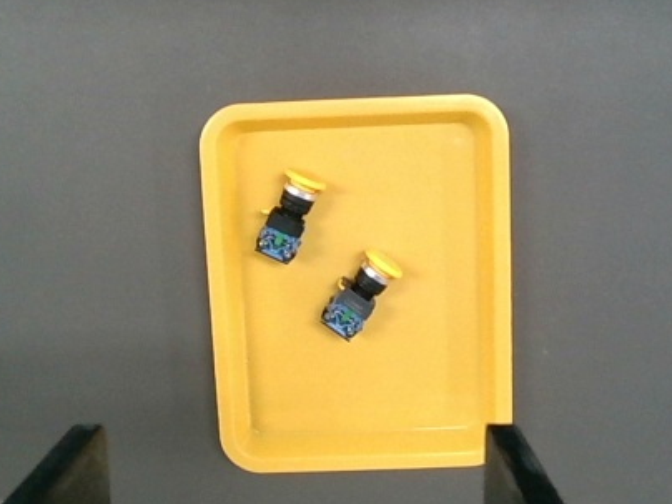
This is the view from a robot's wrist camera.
1. Quick one: depth of the tray at (438,385)?
a. 365 mm b. 217 mm c. 613 mm
c
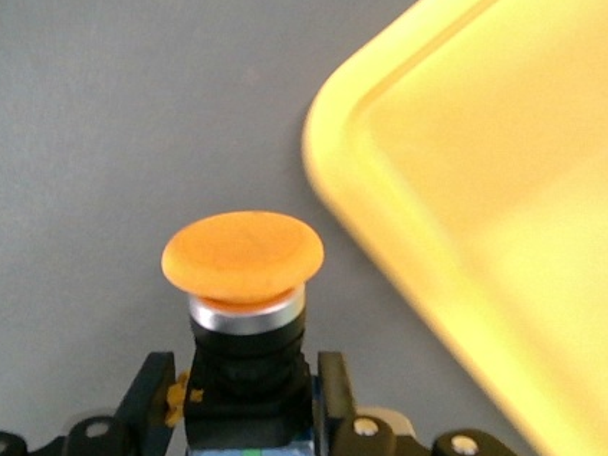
2. Quick one: depth of the yellow tray at (525,177)?
a. 146 mm b. 253 mm
b
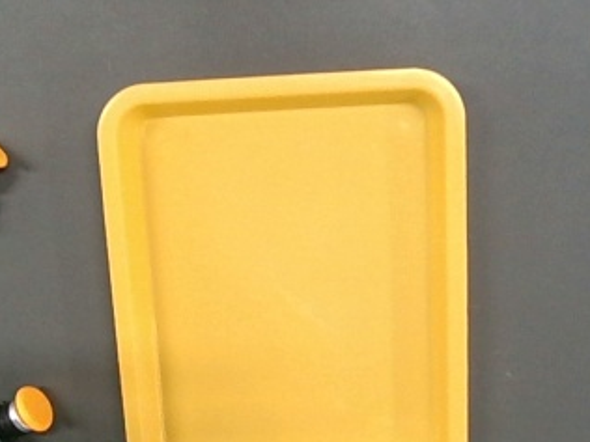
3. Quick one: depth of the yellow tray at (286,291)?
a. 567 mm b. 160 mm c. 372 mm d. 244 mm
a
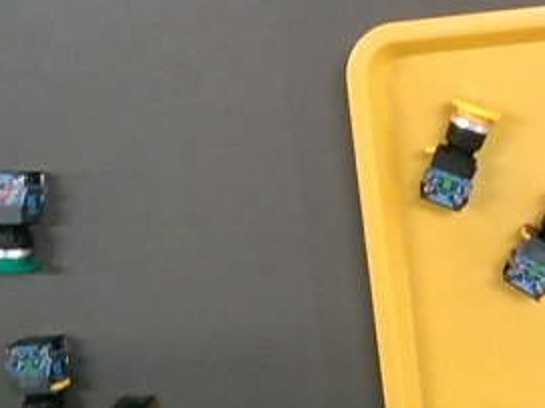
4. Quick one: depth of pixel (298,105)?
a. 306 mm b. 156 mm c. 600 mm d. 80 mm
c
